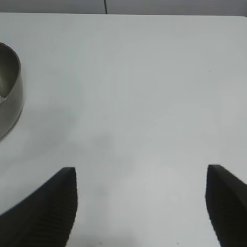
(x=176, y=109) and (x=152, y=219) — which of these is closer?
(x=152, y=219)

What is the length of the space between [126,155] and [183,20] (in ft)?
1.23

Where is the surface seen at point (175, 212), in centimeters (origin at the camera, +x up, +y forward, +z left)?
(-11.3, 33.5, -6.6)

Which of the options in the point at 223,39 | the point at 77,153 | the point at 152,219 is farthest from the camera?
the point at 223,39

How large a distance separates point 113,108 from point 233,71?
0.24m

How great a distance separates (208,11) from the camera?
0.65 m

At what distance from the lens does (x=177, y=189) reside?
353mm

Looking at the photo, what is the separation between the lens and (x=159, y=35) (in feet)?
1.84

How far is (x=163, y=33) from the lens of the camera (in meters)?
0.57

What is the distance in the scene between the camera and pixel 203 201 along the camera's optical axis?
0.33 metres

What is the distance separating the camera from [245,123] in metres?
0.41

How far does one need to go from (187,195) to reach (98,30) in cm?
40.2

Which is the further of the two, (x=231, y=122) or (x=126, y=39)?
(x=126, y=39)

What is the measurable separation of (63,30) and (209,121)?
373 mm

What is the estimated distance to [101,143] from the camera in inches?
15.76

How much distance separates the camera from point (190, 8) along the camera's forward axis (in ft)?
2.09

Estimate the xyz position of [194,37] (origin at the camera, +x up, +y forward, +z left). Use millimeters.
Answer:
(184, 554, -151)

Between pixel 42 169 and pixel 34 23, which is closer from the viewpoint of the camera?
pixel 42 169

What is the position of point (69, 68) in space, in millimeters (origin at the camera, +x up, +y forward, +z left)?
(105, 506, 103)

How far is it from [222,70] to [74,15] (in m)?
0.36

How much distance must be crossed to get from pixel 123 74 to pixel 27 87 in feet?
0.57

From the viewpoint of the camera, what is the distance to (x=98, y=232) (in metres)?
0.33

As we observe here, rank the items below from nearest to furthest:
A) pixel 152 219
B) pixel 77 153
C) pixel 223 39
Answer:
1. pixel 152 219
2. pixel 77 153
3. pixel 223 39
